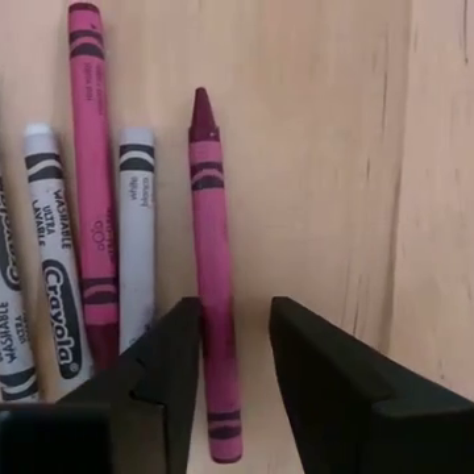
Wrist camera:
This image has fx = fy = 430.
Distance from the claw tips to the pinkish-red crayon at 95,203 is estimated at 4.5 centimetres.
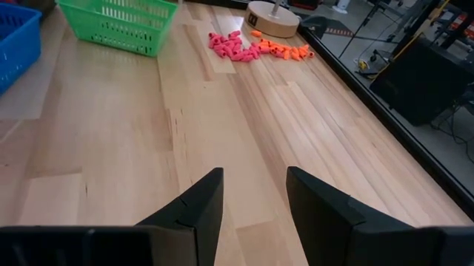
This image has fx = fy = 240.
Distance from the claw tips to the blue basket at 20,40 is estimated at 33.5 centimetres.
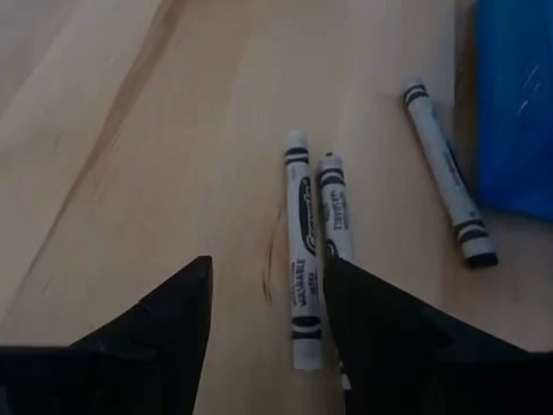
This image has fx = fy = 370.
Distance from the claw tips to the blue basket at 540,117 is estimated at 7.9 centimetres.
